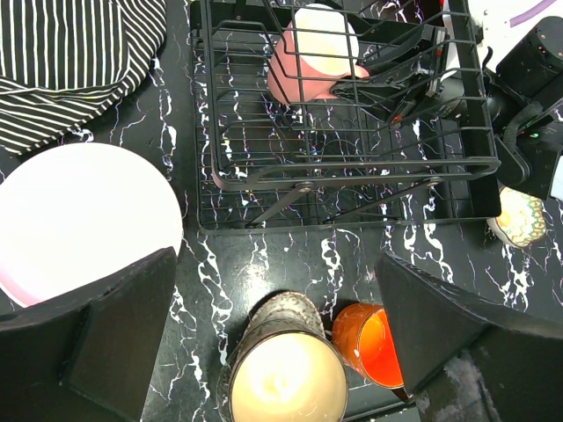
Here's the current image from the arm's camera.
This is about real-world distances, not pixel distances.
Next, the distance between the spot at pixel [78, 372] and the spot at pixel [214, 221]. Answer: About 0.367 m, straight-line.
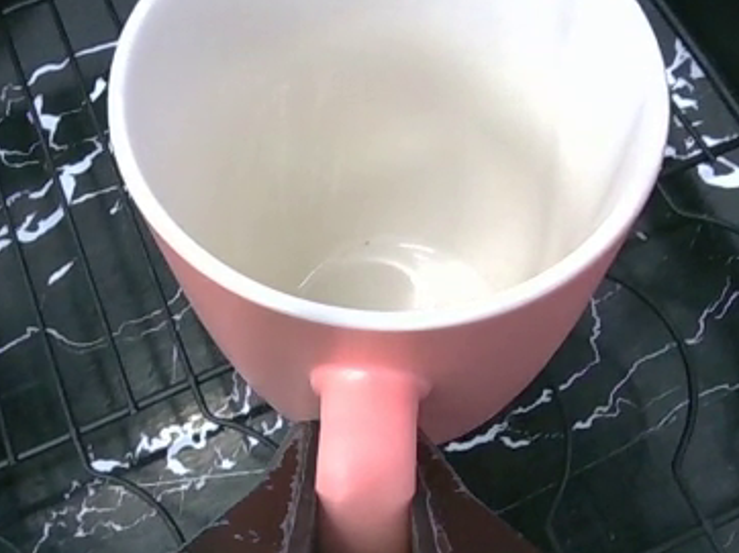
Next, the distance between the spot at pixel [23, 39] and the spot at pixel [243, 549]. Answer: About 0.270 m, straight-line.
